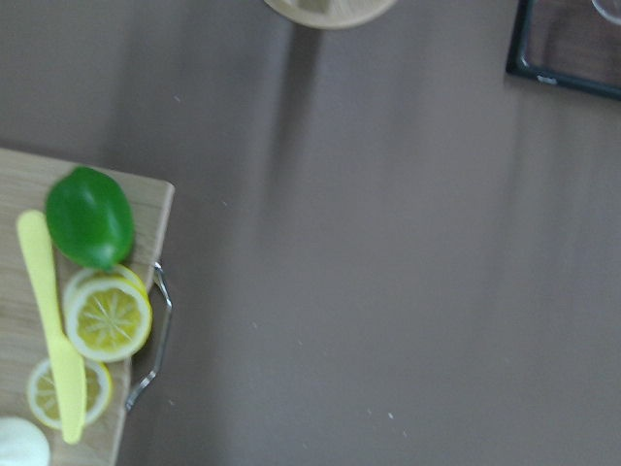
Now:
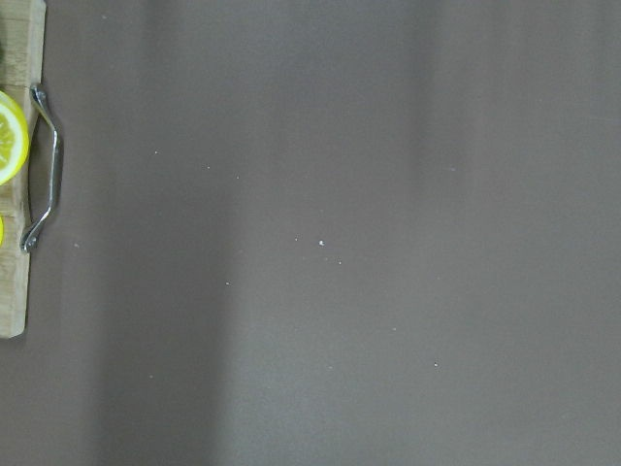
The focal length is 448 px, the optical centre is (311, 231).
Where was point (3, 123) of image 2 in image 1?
[133, 305]
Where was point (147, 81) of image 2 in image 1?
[254, 264]
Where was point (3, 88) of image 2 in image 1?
[130, 266]
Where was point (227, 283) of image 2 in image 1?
[302, 449]
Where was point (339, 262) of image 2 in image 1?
[401, 437]
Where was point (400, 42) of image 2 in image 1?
[471, 254]
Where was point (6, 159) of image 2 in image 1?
[129, 336]
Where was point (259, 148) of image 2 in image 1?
[344, 332]
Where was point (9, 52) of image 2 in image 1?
[139, 234]
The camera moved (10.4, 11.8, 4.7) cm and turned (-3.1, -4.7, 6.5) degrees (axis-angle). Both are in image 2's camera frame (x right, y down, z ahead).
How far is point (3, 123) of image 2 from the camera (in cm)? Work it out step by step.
Match in image 1: (133, 305)
Lens distortion: small
Without the rotation = (133, 305) rotated by (3.1, 4.7, -6.5) degrees = (183, 296)
Shift in x = 183 - 3 = 180 px
Pixels from centre = 183 - 311 = -128 px
Depth = (focal length × move right - pixels from centre × move ahead) / shift = (448 × 10.4 - (-128) × 4.7) / 180 = (4659.2 - (-601.6)) / 180 = 5260.8 / 180 = 29.2 cm
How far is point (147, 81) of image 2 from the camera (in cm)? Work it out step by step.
Match in image 1: (254, 264)
Lens distortion: small
Without the rotation = (254, 264) rotated by (3.1, 4.7, -6.5) degrees = (294, 244)
Shift in y = 244 - 81 = 163 px
Pixels from centre = 244 - 231 = 13 px
Depth = (focal length × move down - pixels from centre × move ahead) / shift = (448 × 11.8 - 13 × 4.7) / 163 = (5286.4 - 61.1) / 163 = 5225.3 / 163 = 32.1 cm
